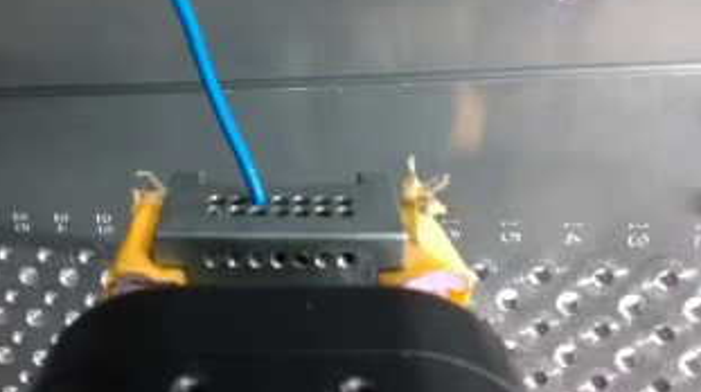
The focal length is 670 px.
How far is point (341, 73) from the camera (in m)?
0.241
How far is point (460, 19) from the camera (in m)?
0.225
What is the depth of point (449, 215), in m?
0.243
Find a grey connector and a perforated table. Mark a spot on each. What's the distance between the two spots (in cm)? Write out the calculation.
Grey connector: at (276, 219), depth ≈ 12.0 cm
Perforated table: at (501, 10), depth ≈ 22.1 cm
Offset in the image plane ≈ 9.6 cm
Depth offset = 22.1 − 12.0 = 10.1 cm
Straight-line distance = √(offset in the image plane² + depth offset²) = √(9.6² + 10.1²) = 13.9 cm
